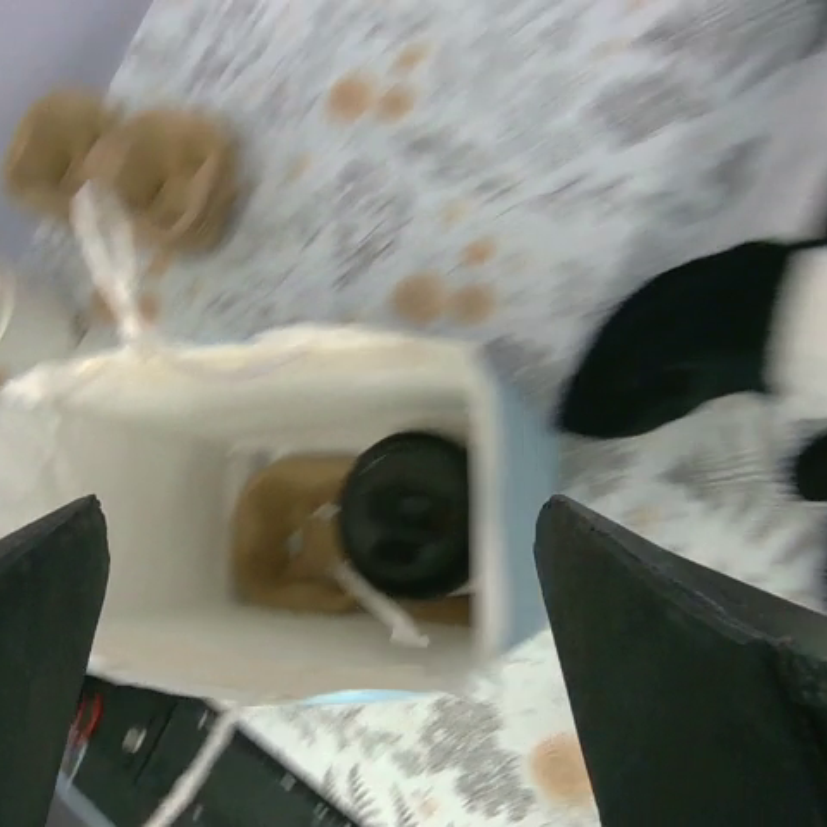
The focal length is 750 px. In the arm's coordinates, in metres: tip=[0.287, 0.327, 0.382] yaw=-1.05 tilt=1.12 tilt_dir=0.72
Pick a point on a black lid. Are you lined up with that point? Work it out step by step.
Black lid: pixel (405, 486)
Going straight down, the gripper lands at: (545, 558)
Offset right in the picture ~ -0.050 m
Offset up in the picture ~ 0.033 m
Picture right, in the arm's axes = (cos(yaw), sin(yaw)) = (cos(-1.05), sin(-1.05)) = (0.498, -0.867)
Picture up, in the arm's axes = (-sin(yaw), cos(yaw)) = (0.867, 0.498)
Move = offset right * picture right + offset up * picture up = -0.050 * (0.498, -0.867) + 0.033 * (0.867, 0.498) = (0.004, 0.060) m
New position = tip + move = (0.287, 0.327) + (0.004, 0.060) = (0.291, 0.387) m
Distance to move = sqrt(0.004**2 + 0.060**2) = 0.060 m
Lined up (within 0.02 m)? 0.060 >= 0.02, so no
